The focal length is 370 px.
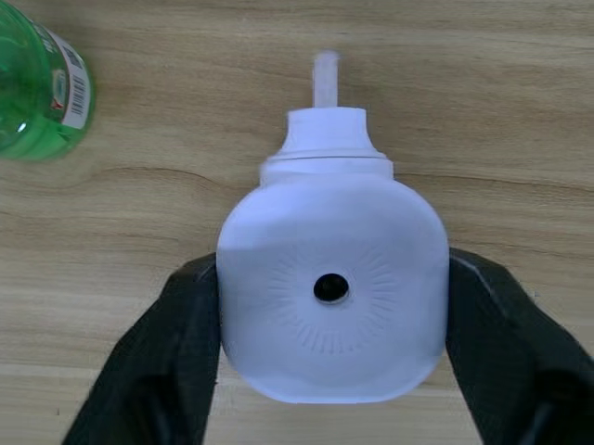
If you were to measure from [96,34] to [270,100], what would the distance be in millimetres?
60

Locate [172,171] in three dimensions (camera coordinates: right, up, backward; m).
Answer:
(-0.040, 0.016, -0.116)

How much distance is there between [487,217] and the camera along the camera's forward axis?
113 mm

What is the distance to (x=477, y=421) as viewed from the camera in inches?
2.98

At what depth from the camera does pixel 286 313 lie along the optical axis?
86 mm

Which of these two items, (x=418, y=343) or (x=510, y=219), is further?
(x=510, y=219)

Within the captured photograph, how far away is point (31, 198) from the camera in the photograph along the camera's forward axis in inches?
4.70

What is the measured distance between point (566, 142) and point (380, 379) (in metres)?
0.094

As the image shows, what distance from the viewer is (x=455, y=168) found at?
0.366ft

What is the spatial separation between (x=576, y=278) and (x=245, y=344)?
108 millimetres

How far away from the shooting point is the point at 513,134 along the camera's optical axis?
112 millimetres

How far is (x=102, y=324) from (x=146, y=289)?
2.1cm

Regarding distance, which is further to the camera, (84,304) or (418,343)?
(84,304)

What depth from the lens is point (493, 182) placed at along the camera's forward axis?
0.113 metres

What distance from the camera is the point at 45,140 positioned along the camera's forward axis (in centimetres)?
10.7

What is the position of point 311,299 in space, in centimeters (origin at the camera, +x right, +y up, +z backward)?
(0.3, -1.9, -8.6)

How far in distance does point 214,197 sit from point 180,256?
2.3 centimetres

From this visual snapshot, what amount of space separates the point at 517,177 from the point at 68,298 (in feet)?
0.503

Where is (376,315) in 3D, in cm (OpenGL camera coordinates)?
(1.9, -2.2, -8.5)

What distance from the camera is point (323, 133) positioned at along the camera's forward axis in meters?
0.089
